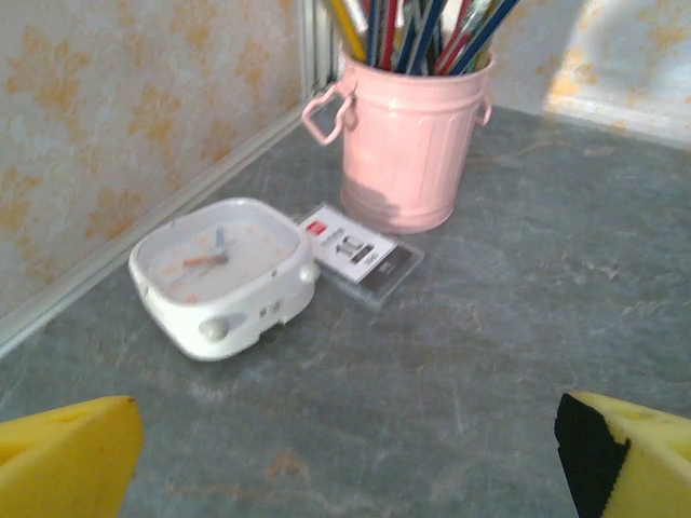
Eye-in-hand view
Compared with the fingertips, the white clock sits off to the side by 6.6cm left.
The axial distance from the jaws to the white clock is 13.9cm.
